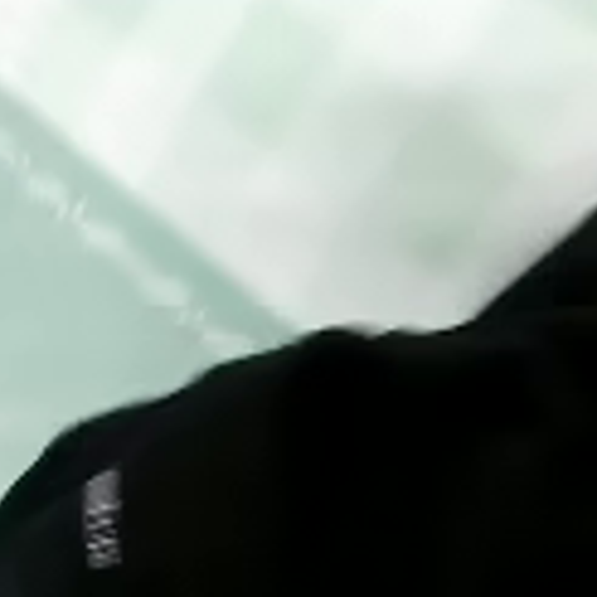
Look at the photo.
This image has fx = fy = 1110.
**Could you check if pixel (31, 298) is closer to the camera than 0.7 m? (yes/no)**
Yes.

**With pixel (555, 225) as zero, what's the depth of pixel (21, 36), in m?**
0.118 m.

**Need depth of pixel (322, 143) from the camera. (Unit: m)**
0.387 m.

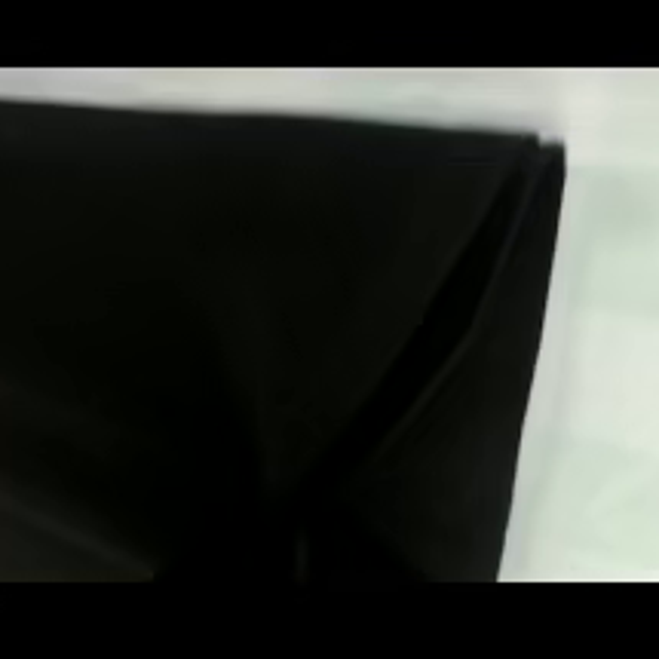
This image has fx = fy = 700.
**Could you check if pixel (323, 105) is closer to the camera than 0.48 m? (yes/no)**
Yes.

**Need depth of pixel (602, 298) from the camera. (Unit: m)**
0.206 m.

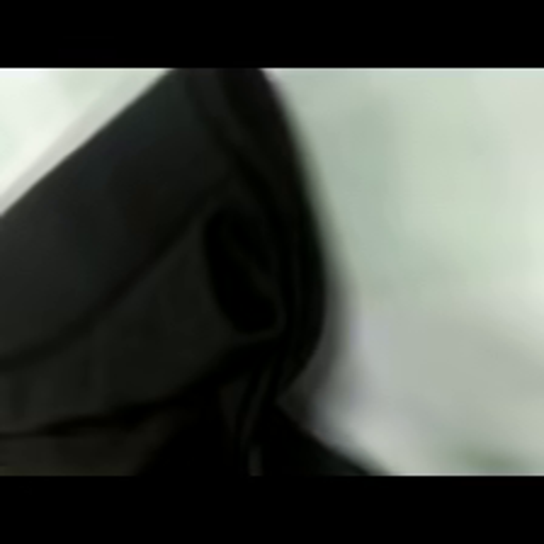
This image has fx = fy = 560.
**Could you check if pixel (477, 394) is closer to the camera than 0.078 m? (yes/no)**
No.

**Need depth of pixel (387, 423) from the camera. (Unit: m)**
0.163 m.

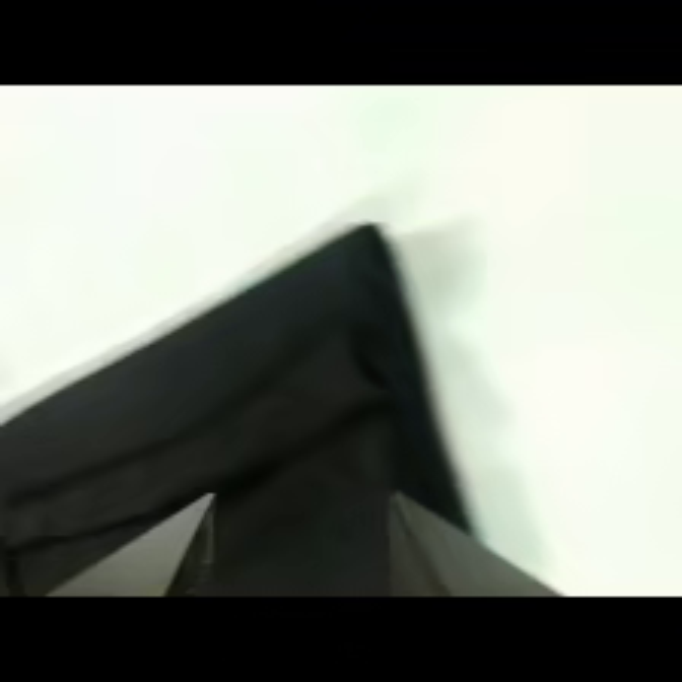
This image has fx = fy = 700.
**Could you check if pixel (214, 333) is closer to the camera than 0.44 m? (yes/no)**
Yes.

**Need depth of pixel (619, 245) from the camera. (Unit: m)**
0.219 m.

